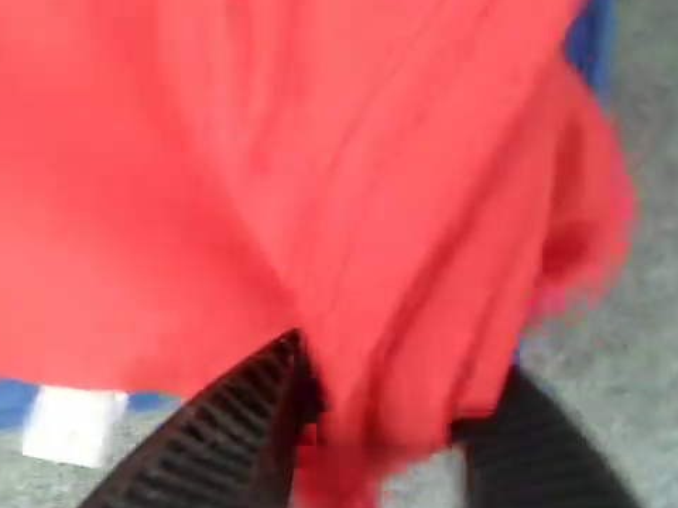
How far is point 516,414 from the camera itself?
0.347ft

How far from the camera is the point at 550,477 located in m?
0.090

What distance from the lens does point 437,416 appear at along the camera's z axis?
0.113 meters

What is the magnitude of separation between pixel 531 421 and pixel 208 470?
51 mm

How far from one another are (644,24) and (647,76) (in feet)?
0.049

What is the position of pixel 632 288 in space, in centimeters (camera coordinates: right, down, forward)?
(9.9, 1.2, 21.2)

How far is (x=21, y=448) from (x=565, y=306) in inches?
7.97

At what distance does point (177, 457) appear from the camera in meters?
0.095

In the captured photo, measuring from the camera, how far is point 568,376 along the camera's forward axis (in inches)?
8.87

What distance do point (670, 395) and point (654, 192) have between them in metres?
0.078

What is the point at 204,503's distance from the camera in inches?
3.44

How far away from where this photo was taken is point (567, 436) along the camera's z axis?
3.90 inches

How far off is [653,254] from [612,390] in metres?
0.053

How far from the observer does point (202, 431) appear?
0.331 feet

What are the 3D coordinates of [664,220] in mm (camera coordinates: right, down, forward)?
(106, -11, 204)

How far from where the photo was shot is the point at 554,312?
0.710 feet

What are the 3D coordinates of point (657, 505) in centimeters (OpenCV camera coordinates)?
(12.5, 9.9, 24.5)
